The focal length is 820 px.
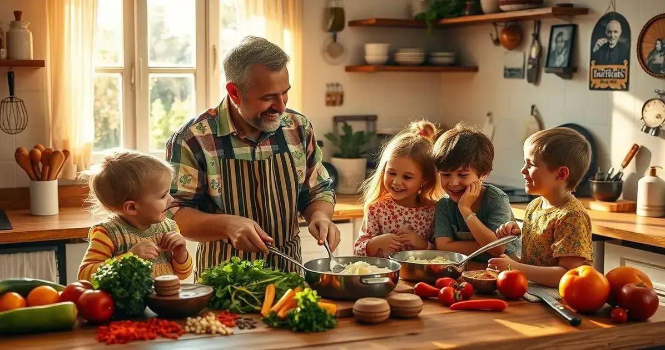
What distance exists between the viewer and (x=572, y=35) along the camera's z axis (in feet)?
13.7

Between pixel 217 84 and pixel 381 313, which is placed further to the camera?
pixel 217 84

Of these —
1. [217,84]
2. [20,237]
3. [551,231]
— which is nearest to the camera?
[551,231]

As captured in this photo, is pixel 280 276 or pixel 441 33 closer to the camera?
pixel 280 276

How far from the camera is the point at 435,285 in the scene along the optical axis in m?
2.33

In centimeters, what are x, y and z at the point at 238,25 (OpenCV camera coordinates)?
(-52, -83, 453)

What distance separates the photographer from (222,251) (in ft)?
9.11

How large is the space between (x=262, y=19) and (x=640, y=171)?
84.2 inches

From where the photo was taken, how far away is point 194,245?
405cm

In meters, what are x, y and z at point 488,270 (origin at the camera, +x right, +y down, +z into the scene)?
(0.45, 0.28, 2.37)

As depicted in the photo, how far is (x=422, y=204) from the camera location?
2896mm

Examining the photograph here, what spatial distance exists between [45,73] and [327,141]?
164 cm

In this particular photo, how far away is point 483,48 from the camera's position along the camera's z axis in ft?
16.0

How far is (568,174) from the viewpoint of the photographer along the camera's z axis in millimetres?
2506

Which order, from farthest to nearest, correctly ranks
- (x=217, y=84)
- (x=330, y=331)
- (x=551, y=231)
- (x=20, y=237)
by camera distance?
1. (x=217, y=84)
2. (x=20, y=237)
3. (x=551, y=231)
4. (x=330, y=331)

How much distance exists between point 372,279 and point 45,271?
1996mm

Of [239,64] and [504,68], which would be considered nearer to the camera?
[239,64]

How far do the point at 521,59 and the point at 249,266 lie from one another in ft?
9.25

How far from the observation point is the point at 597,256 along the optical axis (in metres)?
3.61

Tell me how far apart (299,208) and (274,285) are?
0.81 meters

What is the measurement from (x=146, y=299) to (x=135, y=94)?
2.52 m

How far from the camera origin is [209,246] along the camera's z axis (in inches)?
110

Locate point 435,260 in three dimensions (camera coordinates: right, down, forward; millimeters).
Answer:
(312, 260, 2469)
